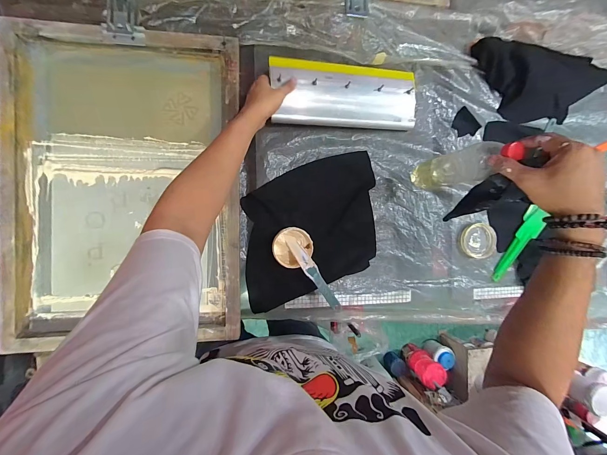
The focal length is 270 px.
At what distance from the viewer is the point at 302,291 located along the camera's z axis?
2.116 ft

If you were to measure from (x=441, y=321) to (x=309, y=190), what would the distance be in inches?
18.12

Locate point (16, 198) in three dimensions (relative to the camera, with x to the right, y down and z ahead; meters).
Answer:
(-0.578, -0.058, 0.538)

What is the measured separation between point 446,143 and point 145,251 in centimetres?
71.8

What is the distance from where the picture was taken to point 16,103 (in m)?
0.54

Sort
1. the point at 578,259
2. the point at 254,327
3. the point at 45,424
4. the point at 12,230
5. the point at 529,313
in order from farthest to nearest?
the point at 254,327 > the point at 12,230 > the point at 529,313 > the point at 578,259 > the point at 45,424

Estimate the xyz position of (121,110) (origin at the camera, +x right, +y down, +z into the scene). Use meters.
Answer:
(-0.417, -0.268, 0.615)

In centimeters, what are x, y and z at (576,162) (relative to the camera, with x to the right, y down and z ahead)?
(34.0, -8.1, 33.4)

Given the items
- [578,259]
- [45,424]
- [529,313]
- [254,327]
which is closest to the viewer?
[45,424]

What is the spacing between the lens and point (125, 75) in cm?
58.9

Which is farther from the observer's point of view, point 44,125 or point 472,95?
point 472,95

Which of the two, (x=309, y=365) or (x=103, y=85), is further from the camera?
(x=103, y=85)

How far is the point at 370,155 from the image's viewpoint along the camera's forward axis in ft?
2.20

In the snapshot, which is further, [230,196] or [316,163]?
[316,163]

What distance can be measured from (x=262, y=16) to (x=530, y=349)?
0.78m

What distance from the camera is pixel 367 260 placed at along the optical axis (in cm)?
66.8

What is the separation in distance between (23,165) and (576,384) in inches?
79.47

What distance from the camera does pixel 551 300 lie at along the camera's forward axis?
0.35 meters

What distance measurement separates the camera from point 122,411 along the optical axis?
0.18 metres

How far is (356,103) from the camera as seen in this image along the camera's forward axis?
2.080 ft

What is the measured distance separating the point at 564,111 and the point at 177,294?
105.4 centimetres

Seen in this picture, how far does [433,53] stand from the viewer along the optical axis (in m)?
0.66

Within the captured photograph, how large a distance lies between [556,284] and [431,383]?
1271 millimetres
